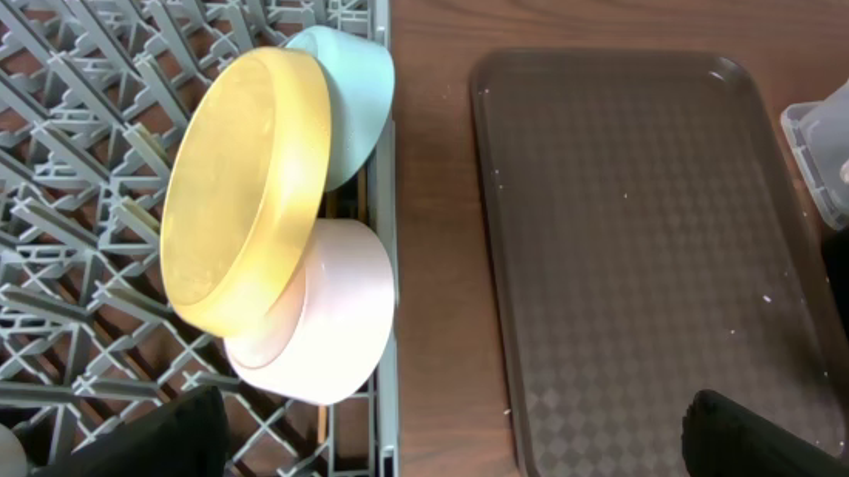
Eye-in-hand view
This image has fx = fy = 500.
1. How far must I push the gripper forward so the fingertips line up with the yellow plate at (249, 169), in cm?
Something like 18.0 centimeters.
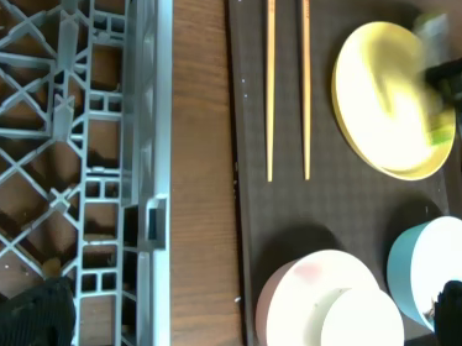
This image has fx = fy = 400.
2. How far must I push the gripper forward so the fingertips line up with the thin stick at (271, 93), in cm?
Something like 30.9 centimeters.
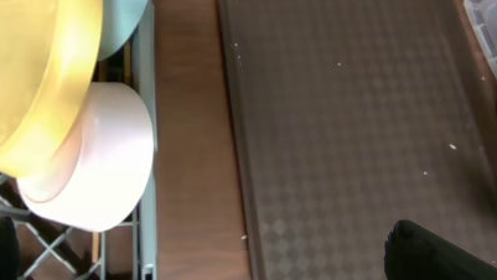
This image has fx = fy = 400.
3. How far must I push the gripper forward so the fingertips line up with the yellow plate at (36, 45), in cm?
Something like 17.8 centimeters.
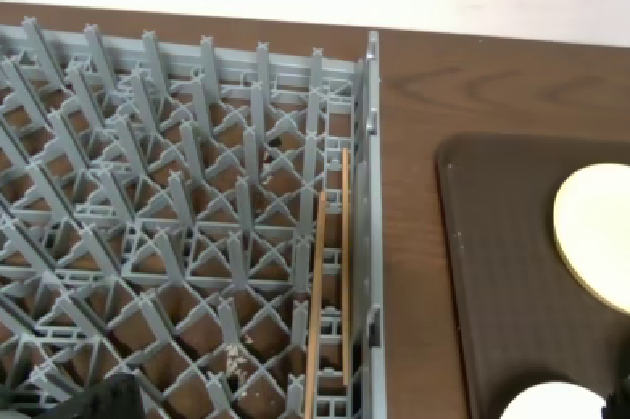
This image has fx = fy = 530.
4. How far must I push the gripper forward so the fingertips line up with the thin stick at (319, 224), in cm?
Something like 37.0 centimeters.
